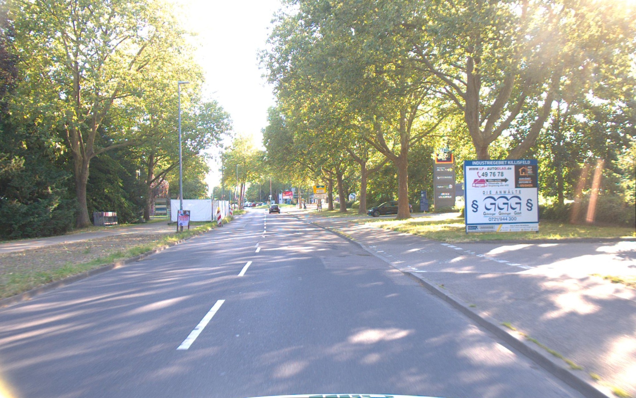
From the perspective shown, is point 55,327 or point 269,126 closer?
point 55,327

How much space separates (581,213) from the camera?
28815 millimetres

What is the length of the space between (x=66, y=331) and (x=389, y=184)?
73057 mm

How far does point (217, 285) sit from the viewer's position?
10.4 m

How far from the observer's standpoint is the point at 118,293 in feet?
33.2

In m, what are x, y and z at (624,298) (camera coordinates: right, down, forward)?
(4.46, 1.44, 7.90)

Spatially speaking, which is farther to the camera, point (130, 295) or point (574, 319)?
point (130, 295)

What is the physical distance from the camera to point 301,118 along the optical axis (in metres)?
39.3

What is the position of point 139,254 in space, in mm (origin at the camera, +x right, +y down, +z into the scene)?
(-6057, 1845, 17614)

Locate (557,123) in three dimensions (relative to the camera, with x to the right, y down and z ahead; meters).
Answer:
(14.62, -4.26, 33.32)

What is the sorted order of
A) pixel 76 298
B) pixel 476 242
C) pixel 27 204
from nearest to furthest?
pixel 76 298, pixel 476 242, pixel 27 204

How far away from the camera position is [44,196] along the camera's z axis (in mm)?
31180

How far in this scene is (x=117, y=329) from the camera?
680cm

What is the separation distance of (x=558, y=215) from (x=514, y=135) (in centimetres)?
622

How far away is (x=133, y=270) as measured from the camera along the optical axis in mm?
14255

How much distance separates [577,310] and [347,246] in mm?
14434

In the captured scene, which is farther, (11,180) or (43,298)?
(11,180)

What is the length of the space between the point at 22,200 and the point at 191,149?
84.8ft

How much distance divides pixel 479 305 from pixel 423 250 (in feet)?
34.4

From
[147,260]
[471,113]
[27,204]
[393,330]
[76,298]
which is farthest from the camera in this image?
[27,204]

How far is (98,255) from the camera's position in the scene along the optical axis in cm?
1747

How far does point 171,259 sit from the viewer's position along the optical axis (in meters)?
17.3

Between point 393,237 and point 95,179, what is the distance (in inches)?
1205
